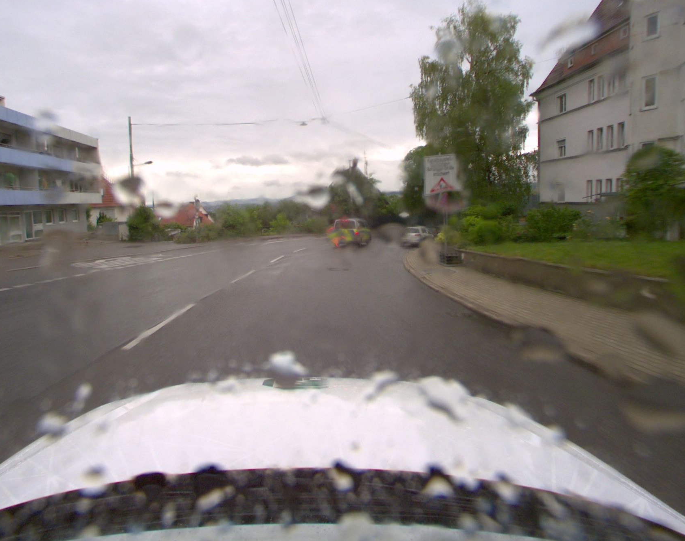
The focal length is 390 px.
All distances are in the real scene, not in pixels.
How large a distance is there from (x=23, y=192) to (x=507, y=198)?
36.5m

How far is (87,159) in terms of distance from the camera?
35691 millimetres

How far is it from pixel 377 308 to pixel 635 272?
4006 millimetres

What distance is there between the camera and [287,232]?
42441 millimetres

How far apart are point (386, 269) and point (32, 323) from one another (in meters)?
11.2

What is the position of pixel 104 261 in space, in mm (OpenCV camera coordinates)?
(-10658, -356, 16425)

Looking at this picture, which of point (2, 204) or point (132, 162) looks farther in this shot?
point (132, 162)

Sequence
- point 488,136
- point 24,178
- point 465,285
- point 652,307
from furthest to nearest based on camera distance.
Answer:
point 488,136 → point 24,178 → point 465,285 → point 652,307

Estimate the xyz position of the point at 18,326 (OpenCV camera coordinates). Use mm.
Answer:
(-5225, 903, 5831)

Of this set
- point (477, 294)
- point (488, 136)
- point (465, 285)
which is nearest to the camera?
point (477, 294)

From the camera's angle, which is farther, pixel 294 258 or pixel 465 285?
pixel 294 258

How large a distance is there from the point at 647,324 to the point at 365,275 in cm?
813

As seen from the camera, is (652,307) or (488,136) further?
(488,136)

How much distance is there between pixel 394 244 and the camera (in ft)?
107

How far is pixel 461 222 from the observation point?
22038 millimetres

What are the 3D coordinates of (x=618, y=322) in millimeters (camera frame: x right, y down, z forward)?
(3670, 651, 6043)

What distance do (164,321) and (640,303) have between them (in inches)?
286

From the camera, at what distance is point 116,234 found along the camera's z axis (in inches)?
1339

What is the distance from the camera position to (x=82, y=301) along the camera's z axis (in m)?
7.84

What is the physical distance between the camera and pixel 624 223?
15940 millimetres

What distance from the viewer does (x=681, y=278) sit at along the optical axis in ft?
19.3

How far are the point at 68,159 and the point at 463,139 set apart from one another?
114 ft

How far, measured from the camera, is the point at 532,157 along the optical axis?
3295 centimetres
